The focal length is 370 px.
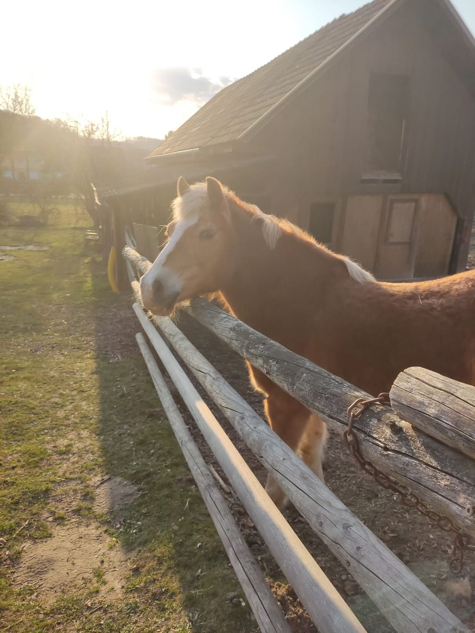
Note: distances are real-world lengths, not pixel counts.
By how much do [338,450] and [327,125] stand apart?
6.80 meters

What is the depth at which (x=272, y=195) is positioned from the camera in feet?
25.9

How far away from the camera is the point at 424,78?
8422mm

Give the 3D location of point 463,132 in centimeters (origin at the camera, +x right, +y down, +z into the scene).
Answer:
(547, -446, 898)

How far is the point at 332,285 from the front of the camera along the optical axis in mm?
2666

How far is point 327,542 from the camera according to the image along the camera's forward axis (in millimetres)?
1234

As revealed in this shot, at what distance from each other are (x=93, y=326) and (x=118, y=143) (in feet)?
91.9

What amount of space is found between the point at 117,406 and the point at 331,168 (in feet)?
21.7

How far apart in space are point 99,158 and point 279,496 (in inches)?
979

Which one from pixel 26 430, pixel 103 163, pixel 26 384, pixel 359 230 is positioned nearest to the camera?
pixel 26 430

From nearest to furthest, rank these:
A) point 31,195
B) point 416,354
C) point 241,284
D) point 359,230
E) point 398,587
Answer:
point 398,587 < point 416,354 < point 241,284 < point 359,230 < point 31,195

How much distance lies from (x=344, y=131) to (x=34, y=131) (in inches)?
1252

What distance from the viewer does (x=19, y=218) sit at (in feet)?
76.3

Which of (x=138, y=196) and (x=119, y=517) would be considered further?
(x=138, y=196)

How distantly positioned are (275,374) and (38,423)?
3662 mm

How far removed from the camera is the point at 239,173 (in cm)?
755

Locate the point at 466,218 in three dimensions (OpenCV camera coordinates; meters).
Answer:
(5.78, -2.48, 9.36)

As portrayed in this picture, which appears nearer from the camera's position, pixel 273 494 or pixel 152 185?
pixel 273 494

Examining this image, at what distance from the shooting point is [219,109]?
39.4ft

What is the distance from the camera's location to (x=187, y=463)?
11.4 ft

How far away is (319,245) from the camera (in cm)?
292

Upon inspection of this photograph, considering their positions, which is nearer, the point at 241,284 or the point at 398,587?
the point at 398,587

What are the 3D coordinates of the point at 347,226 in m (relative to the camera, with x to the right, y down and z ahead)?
(2.54, -2.10, 8.59)
